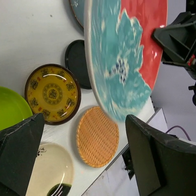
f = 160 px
the floral plate at 125,52 side relative to gripper (left/right) = right
TCP to the floral plate at 125,52 along tool axis (millimeters) = 95
